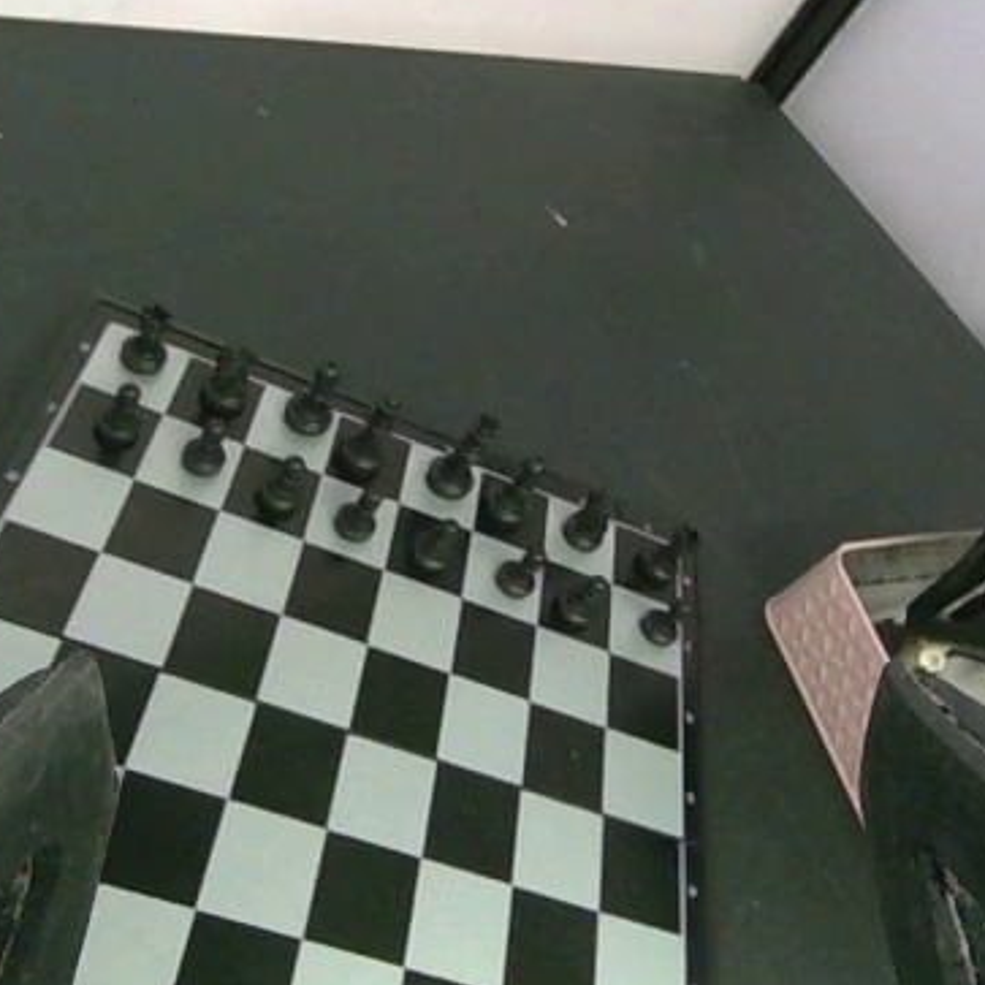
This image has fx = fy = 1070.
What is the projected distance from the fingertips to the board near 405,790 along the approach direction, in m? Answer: 0.175 m
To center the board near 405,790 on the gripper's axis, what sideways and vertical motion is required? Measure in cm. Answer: left by 2.8 cm, down by 19.8 cm
